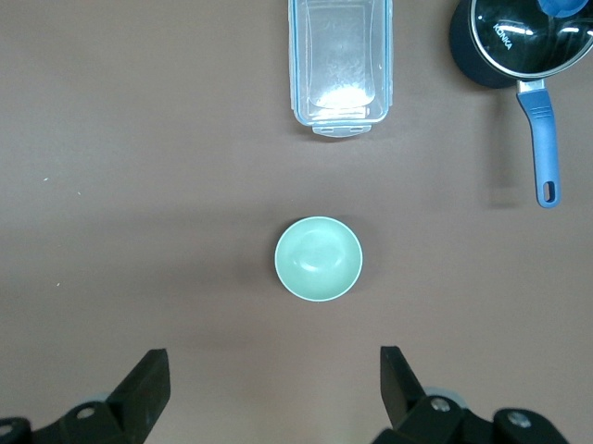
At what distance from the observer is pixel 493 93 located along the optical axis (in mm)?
550

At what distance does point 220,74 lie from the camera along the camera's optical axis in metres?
0.56

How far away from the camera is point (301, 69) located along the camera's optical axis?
1.611 feet

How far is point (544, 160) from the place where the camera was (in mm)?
475

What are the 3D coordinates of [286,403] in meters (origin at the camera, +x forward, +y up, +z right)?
(0.646, -0.327, -0.022)

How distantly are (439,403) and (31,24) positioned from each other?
735 mm

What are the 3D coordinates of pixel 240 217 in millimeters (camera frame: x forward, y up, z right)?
(595, 9, -97)

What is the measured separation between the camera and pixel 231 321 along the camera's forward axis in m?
0.62

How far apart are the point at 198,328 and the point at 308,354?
19.7cm

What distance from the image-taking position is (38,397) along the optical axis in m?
0.66

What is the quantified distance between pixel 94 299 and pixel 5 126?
12.55 inches

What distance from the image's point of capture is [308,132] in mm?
570

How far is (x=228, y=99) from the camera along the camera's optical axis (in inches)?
22.17

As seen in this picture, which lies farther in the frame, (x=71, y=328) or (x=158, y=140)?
(x=71, y=328)

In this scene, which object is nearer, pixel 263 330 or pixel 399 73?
pixel 399 73

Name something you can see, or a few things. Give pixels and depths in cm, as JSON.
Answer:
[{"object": "green bowl", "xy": [318, 260], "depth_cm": 59.8}]

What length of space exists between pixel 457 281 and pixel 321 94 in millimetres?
378
